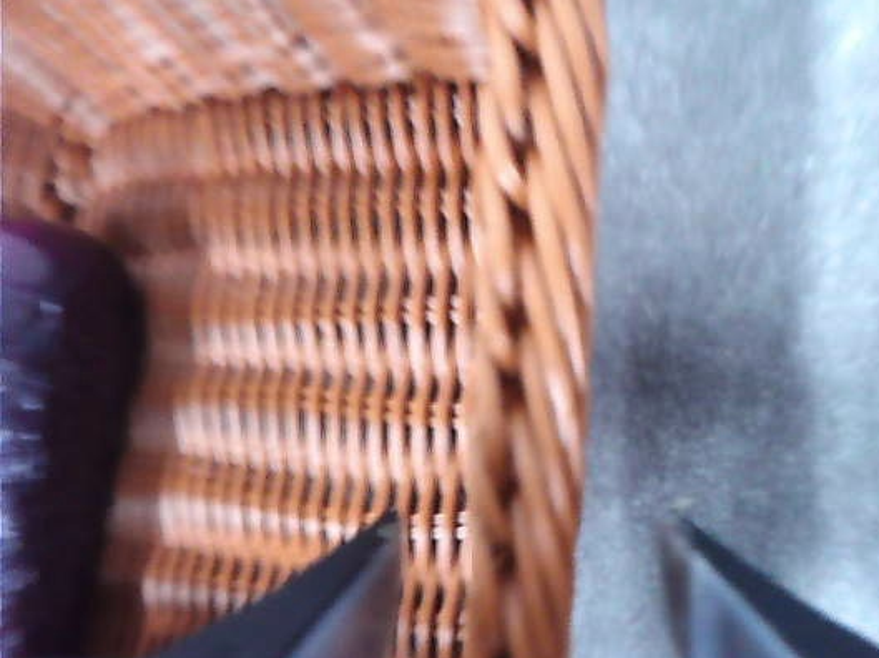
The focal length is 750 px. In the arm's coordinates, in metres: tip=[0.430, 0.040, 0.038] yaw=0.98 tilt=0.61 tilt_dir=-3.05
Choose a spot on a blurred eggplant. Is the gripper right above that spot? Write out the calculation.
Blurred eggplant: at (50, 437)
Spot straight below the gripper: (590, 518)
Offset right in the image ≈ -0.095 m
Offset up in the image ≈ 0.014 m
Image right, in the arm's axes = (cos(yaw), sin(yaw)) = (cos(0.98), sin(0.98)) = (0.557, 0.830)
Image up, in the arm's axes = (-sin(yaw), cos(yaw)) = (-0.830, 0.557)
Move = offset right · image right + offset up · image up = -0.095 · (0.557, 0.830) + 0.014 · (-0.830, 0.557) = (-0.065, -0.071) m
New position = tip + move = (0.430, 0.040) + (-0.065, -0.071) = (0.365, -0.031) m
Distance to move = √((-0.065)² + (-0.071)²) = 0.096 m
Lined up (within 0.02 m)? 0.096 ≥ 0.02, so no
